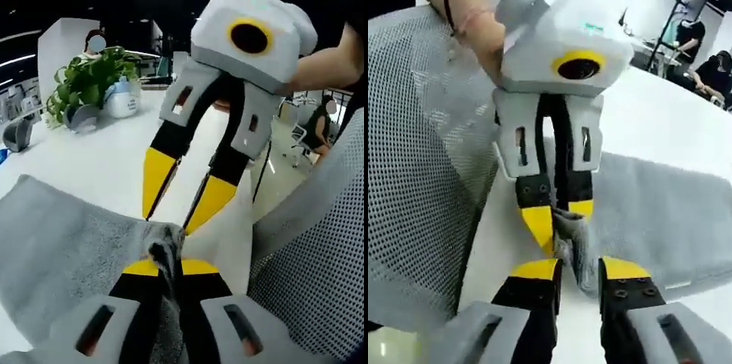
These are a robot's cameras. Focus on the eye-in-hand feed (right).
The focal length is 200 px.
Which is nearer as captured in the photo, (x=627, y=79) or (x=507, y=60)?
(x=507, y=60)

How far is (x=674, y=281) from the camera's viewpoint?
16.2cm

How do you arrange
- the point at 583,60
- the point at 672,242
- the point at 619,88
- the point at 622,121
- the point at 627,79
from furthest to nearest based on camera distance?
the point at 627,79 → the point at 619,88 → the point at 622,121 → the point at 672,242 → the point at 583,60

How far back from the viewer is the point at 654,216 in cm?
21.3

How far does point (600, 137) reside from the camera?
0.485 feet

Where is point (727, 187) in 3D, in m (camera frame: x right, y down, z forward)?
(0.357, 0.018, 0.283)

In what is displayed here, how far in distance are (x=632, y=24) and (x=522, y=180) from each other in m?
4.911

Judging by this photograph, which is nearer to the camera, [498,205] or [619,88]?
[498,205]

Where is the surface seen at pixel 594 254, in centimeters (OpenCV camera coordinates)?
(4.0, 6.9, 17.4)

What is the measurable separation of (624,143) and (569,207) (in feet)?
0.665

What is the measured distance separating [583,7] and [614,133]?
0.857ft

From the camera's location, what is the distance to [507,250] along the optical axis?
168 millimetres

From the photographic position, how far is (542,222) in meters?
0.138

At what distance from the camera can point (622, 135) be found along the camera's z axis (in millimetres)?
313

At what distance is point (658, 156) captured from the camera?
11.65 inches

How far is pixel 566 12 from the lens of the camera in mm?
68

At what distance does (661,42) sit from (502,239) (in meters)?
2.174

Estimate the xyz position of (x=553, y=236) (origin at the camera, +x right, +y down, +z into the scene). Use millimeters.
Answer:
(2, 40, 143)

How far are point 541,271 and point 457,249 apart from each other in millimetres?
113

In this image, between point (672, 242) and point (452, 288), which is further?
point (672, 242)

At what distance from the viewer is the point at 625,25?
7.678ft

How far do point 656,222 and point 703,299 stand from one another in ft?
0.395

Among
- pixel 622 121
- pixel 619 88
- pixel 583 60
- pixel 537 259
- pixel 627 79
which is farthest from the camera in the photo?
pixel 627 79
